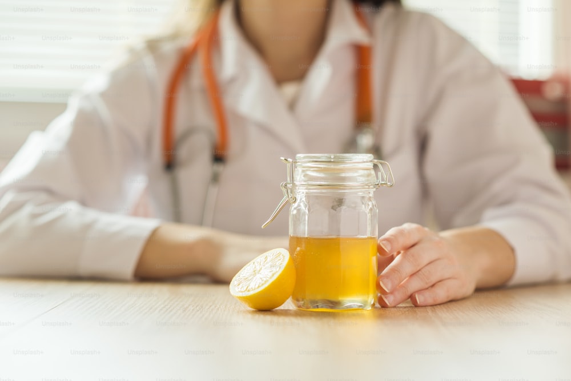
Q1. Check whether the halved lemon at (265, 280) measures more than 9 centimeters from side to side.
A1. no

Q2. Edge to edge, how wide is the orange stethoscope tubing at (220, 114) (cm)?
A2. Best guess: 26.8 centimeters.

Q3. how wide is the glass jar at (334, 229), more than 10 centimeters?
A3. no

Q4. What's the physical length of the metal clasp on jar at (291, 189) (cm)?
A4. Around 11.6 centimeters, longest side.

